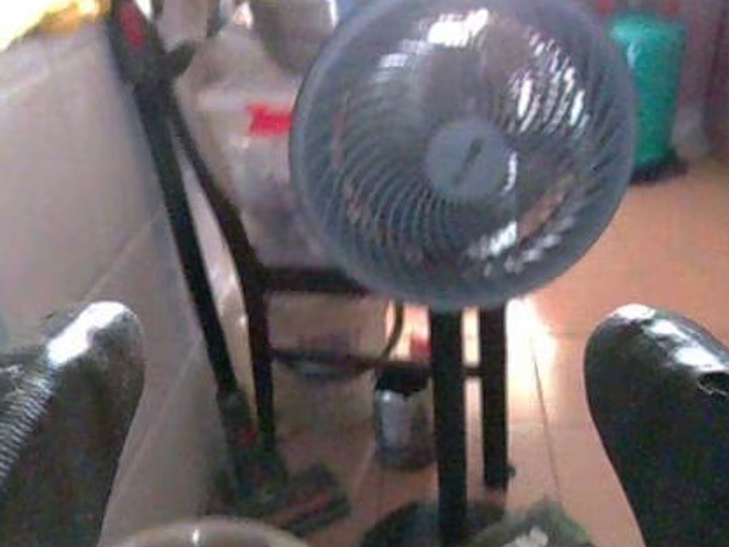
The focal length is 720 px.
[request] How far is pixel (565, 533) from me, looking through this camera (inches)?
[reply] The depth is 31.6 in.
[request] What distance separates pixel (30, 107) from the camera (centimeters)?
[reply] Depth: 63.4 cm.
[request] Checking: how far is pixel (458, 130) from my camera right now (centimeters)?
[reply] The camera is 49.6 cm from pixel (458, 130).
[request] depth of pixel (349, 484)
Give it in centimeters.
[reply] Maybe 104.6 cm.
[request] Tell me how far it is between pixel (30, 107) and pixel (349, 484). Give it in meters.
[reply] Close to 0.680 m.
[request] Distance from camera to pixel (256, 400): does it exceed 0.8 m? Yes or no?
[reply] yes
